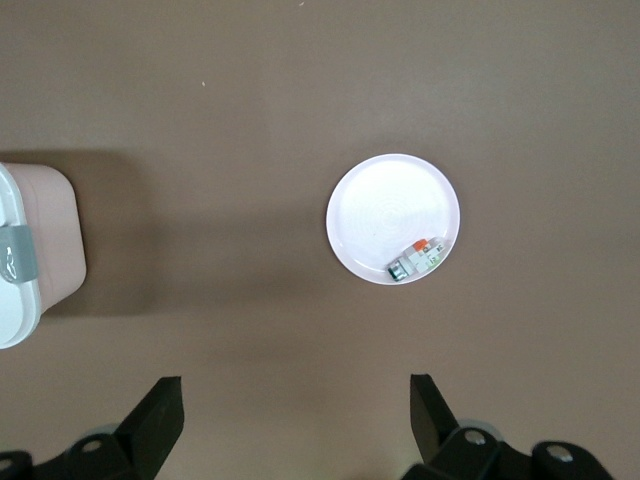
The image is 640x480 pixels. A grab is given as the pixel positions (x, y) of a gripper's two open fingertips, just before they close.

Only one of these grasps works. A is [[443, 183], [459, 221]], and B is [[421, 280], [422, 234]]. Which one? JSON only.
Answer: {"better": "B", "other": "too_narrow"}

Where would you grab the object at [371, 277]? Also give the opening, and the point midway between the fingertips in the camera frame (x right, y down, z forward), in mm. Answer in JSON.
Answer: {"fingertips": [[334, 262], [352, 249]], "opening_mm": 33, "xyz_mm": [31, 21, 565]}

